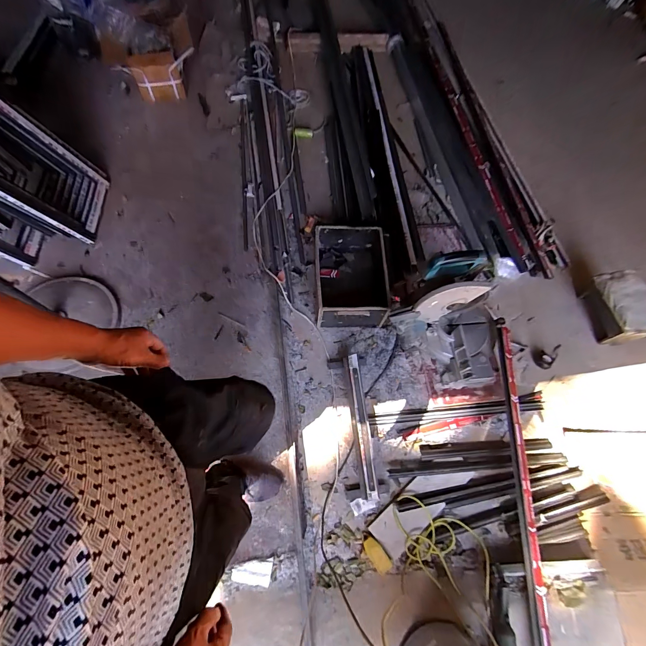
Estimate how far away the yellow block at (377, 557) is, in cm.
113.2
